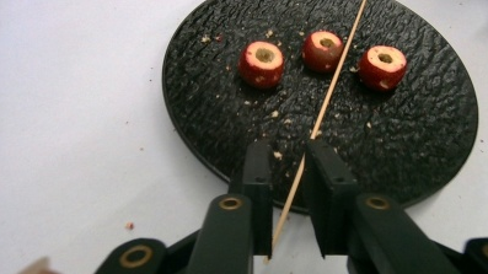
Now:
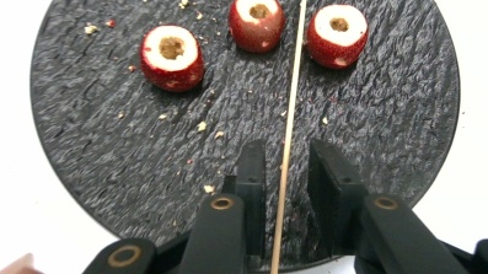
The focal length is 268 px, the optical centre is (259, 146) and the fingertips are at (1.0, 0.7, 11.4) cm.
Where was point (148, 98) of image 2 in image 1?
[237, 89]
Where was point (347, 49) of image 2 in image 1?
[390, 74]
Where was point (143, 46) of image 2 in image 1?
[246, 50]
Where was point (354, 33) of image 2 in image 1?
[396, 65]
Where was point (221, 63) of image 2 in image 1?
[292, 76]
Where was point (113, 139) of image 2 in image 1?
[211, 110]
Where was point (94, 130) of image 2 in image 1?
[199, 102]
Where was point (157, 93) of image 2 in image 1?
[245, 87]
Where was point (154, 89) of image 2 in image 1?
[242, 84]
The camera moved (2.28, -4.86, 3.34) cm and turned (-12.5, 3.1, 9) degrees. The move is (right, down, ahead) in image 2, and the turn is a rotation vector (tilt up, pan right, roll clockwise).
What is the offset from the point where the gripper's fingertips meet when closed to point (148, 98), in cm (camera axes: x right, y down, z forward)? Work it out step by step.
Same point in image 1: (237, 89)
Lens distortion: small
With the camera's turn undone = (237, 89) rotated by (12.5, -3.1, -9) degrees = (206, 29)
Parallax in y = 29 - 98 = -69 px
Pixels from centre = 29 - 146 = -117 px
Depth = (focal length * move down - pixels from centre * move ahead) / parallax = (268 * (-4.86) - (-117) * 3.34) / (-69) = (-1302.48 - (-390.78)) / (-69) = -911.7 / (-69) = 13.2 cm
Right of the camera = (x - centre x) * depth / focal length = (148 - 259) * 13.2 / 268 = -5.5 cm
Down from the camera = (y - centre y) * depth / focal length = (98 - 146) * 13.2 / 268 = -2.4 cm
From the fingertips = (right, down, depth) - fingertips = (-5.5, -2.4, 13.2) - (1.0, 0.7, 11.4) = (-6.5, -3.1, 1.8) cm
If I closed now, would that point be between the fingertips? no
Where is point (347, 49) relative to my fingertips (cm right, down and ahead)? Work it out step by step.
Same point in image 1: (390, 74)
Lens distortion: small
With the camera's turn undone = (390, 74) rotated by (12.5, -3.1, -9) degrees = (366, -12)
Parallax in y = -12 - 49 = -61 px
Pixels from centre = -12 - 146 = -158 px
Depth = (focal length * move down - pixels from centre * move ahead) / parallax = (268 * (-4.86) - (-158) * 3.34) / (-61) = (-1302.48 - (-527.72)) / (-61) = -774.76 / (-61) = 12.7 cm
Right of the camera = (x - centre x) * depth / focal length = (347 - 259) * 12.7 / 268 = 4.2 cm
Down from the camera = (y - centre y) * depth / focal length = (49 - 146) * 12.7 / 268 = -4.6 cm
From the fingertips = (right, down, depth) - fingertips = (4.2, -4.6, 12.7) - (1.0, 0.7, 11.4) = (3.2, -5.3, 1.3) cm
If I closed now, would that point be between the fingertips? no
